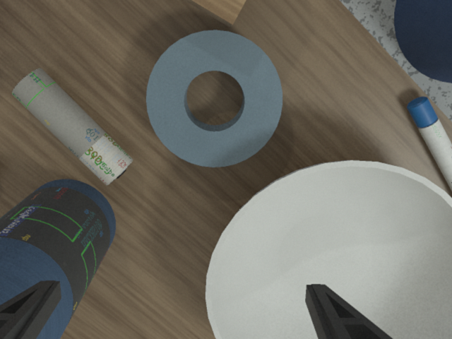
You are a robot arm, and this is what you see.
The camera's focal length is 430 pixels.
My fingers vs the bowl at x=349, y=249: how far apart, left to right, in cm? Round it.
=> 9 cm right
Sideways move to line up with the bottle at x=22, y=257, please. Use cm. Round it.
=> 7 cm left
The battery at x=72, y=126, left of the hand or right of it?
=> Left
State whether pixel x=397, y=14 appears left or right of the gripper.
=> Right
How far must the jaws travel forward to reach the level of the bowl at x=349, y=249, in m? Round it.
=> 0.12 m
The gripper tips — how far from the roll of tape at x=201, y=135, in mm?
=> 107 mm
